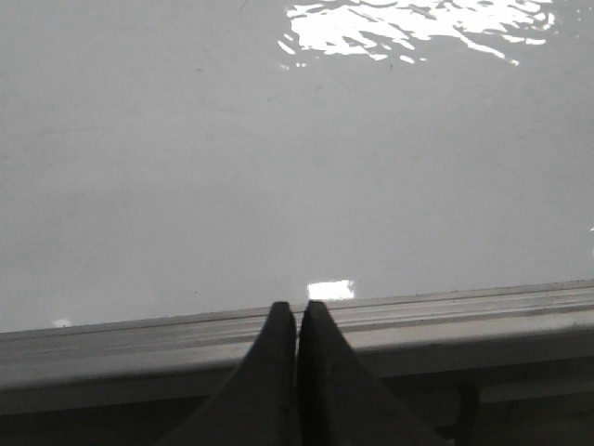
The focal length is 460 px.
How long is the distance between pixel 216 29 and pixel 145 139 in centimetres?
5.5

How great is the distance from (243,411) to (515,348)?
0.493ft

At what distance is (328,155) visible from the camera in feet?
0.62

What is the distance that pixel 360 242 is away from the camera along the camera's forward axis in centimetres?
18.4

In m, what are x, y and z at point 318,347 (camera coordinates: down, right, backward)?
(0.028, 0.004, -0.089)

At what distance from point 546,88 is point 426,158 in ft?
0.20

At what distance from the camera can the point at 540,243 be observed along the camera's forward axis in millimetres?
188

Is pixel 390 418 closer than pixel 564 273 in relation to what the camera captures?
Yes

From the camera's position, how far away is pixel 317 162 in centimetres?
18.8

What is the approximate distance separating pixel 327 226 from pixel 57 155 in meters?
0.11

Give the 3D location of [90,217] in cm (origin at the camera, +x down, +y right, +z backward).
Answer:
(0.5, -8.1, -18.1)

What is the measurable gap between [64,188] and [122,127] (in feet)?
0.11

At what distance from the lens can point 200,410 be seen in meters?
0.07

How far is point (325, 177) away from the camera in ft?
0.61

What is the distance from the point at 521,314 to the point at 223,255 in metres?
0.12

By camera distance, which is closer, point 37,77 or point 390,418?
point 390,418

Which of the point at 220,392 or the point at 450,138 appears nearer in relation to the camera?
the point at 220,392

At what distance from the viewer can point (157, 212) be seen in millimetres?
182

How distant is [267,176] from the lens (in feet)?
0.61

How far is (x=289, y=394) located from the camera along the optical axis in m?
0.08

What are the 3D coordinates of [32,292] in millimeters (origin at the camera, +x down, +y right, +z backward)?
(33, -101, -176)
